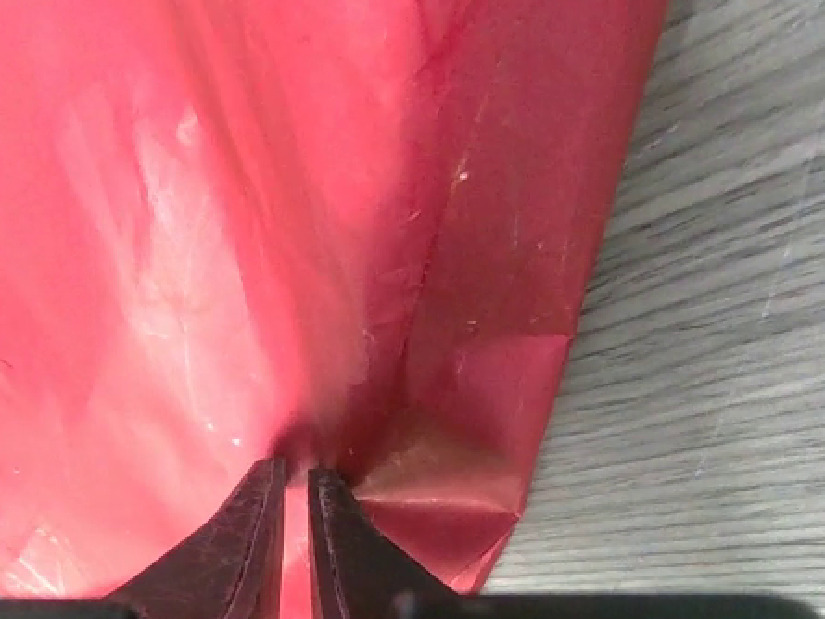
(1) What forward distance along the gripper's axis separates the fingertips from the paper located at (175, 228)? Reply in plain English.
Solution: In the gripper's forward direction, the gap from the tips to the paper located at (175, 228) measures 3.7 cm.
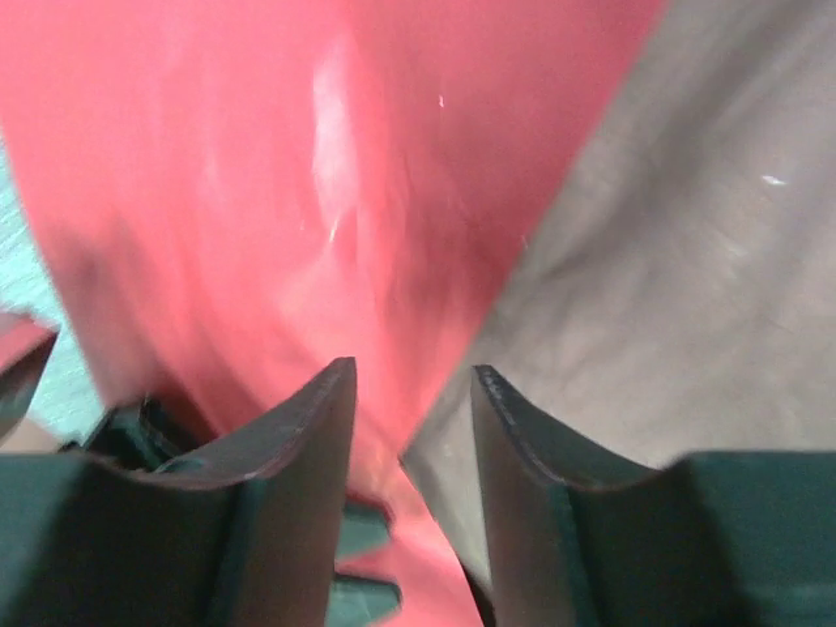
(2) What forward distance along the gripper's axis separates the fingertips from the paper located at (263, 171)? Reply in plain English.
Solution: In the gripper's forward direction, the gap from the tips to the paper located at (263, 171) measures 8.4 cm.
